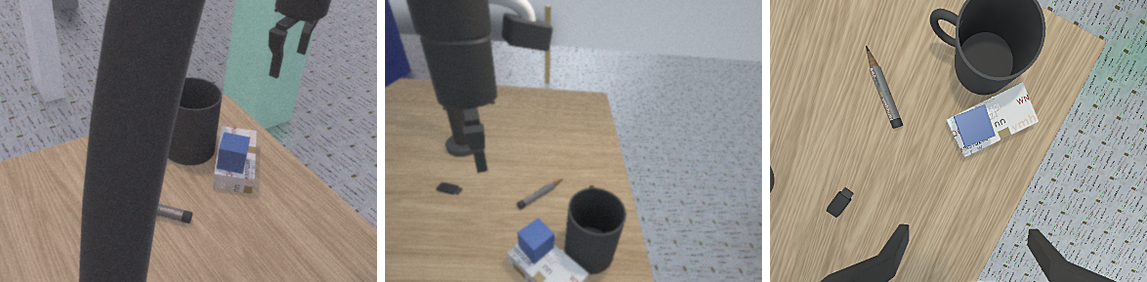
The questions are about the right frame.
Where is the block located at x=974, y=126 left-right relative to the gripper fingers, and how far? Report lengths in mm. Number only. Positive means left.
-17
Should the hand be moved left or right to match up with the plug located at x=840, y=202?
left
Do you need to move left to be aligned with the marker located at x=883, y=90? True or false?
true
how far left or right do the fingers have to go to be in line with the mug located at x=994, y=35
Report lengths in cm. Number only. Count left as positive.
-5.0
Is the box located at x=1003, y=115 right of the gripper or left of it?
right
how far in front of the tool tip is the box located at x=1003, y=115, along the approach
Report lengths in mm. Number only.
207
